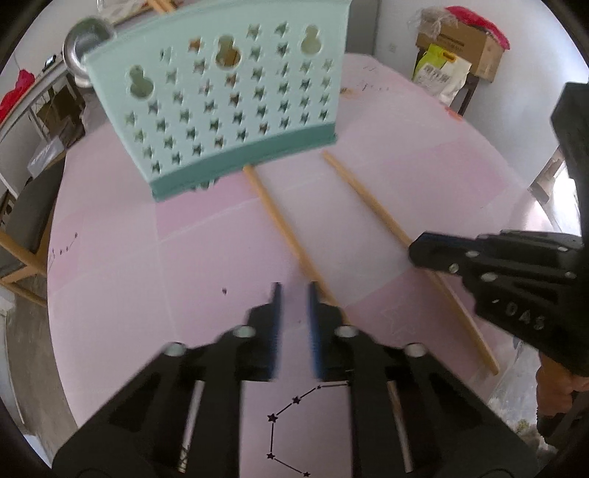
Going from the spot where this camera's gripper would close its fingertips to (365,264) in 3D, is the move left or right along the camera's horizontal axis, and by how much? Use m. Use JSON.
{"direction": "right", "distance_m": 0.047}

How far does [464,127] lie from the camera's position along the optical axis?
0.829ft

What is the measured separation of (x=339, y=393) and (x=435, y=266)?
94 millimetres

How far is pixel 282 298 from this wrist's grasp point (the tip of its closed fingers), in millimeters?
10

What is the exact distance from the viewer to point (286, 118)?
0.170 meters

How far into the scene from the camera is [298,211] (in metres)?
0.167

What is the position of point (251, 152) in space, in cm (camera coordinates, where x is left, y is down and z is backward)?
(3.8, -7.0, -18.2)

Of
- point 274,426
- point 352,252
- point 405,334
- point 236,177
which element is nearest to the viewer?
point 274,426

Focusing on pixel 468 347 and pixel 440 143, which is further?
pixel 440 143

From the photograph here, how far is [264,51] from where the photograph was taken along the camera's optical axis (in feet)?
0.370

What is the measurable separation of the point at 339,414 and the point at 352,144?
0.226 m

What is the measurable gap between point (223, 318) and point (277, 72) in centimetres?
17.0

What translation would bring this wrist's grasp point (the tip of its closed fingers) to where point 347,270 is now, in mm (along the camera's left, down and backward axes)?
(-34, -11, -13)

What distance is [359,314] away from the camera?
0.129m

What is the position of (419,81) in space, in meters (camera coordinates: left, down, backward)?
(-0.656, -0.812, -0.868)

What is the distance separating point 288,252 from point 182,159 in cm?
11.1

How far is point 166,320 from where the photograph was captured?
12.3cm

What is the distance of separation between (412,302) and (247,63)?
19.3 centimetres

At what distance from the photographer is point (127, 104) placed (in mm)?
98

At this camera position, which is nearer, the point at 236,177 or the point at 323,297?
the point at 323,297

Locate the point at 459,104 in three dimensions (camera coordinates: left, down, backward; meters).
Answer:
(-1.070, -0.848, -1.004)

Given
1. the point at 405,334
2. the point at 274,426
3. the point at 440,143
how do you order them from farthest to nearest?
the point at 440,143, the point at 405,334, the point at 274,426

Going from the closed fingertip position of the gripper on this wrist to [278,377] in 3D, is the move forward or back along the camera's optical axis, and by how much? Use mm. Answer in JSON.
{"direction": "back", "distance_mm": 21}

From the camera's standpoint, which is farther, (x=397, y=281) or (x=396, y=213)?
(x=396, y=213)

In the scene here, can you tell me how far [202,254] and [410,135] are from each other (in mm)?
251

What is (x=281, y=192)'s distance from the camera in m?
0.177

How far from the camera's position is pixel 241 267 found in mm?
144
